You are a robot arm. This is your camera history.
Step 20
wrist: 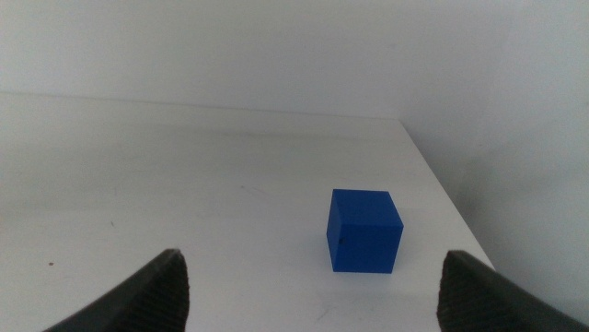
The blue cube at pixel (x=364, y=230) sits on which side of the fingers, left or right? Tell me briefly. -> Right.
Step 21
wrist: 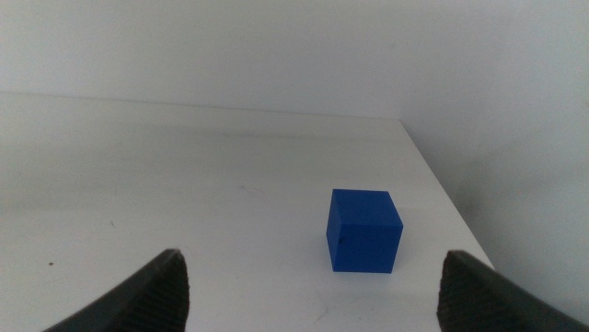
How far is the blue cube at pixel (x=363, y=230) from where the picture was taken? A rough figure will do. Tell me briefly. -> Roughly 323 millimeters.
